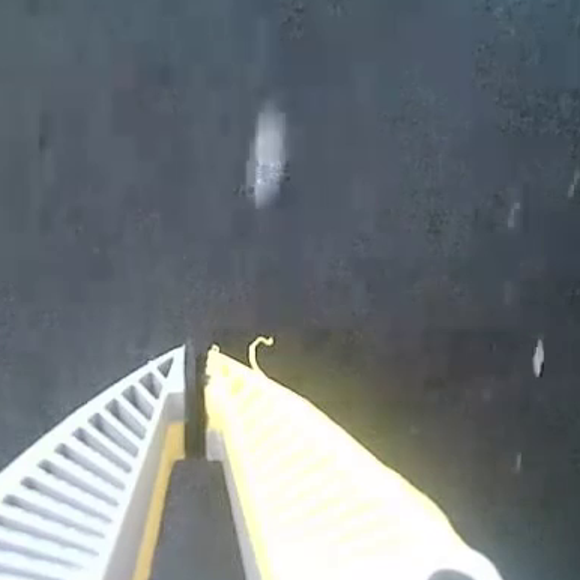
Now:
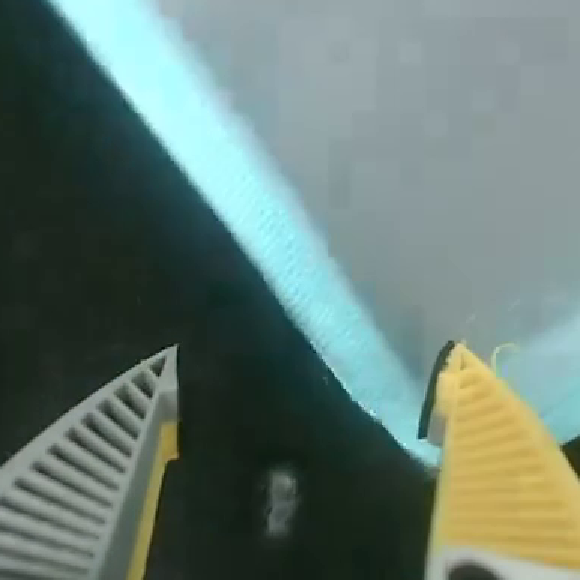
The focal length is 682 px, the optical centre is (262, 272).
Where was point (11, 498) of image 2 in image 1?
on the gripper
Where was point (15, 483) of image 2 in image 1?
on the gripper
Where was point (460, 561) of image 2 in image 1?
on the gripper
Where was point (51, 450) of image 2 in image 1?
on the gripper
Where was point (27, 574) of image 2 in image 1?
on the gripper
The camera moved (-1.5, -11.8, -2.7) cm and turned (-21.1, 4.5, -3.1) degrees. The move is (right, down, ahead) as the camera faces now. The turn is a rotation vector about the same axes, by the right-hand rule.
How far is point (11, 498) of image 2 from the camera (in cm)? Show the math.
Match in image 1: it moves with the camera, so can't triangulate
Depth ≈ 9.0 cm
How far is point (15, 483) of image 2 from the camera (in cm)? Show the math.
Match in image 1: it moves with the camera, so can't triangulate
Depth ≈ 9.4 cm
